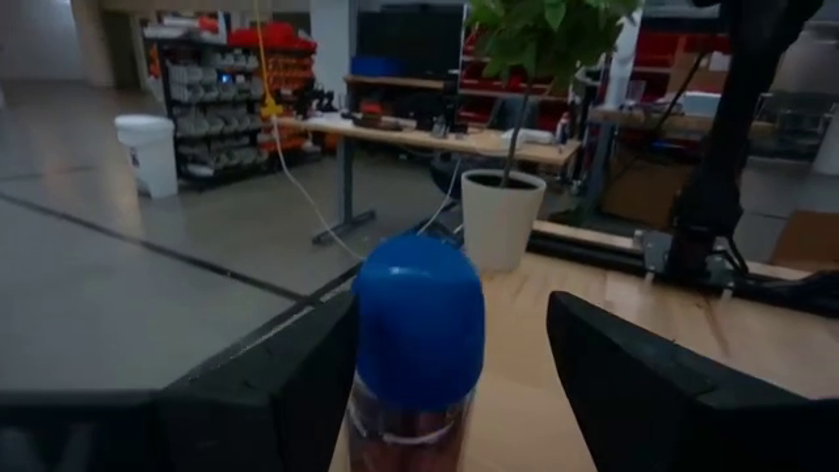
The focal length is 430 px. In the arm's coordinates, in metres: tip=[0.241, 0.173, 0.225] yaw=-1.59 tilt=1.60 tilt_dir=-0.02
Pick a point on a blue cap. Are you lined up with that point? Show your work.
Blue cap: pixel (417, 281)
Where the gripper would land if it went straight down: (458, 364)
Error right in the picture ≈ -0.012 m
Error up in the picture ≈ 0.008 m
Picture right, in the arm's axes = (cos(yaw), sin(yaw)) = (cos(-1.59), sin(-1.59)) = (-0.019, -1.000)
Picture up, in the arm's axes = (-sin(yaw), cos(yaw)) = (1.000, -0.019)
Move = error right · picture right + error up · picture up = -0.012 · (-0.019, -1.000) + 0.008 · (1.000, -0.019) = (0.008, 0.012) m
Target = tip + move = (0.241, 0.173) + (0.008, 0.012) = (0.249, 0.185) m
Distance to move = √(0.008² + 0.012²) = 0.014 m
Lined up (within 0.02 m)? 0.014 < 0.02, so yes
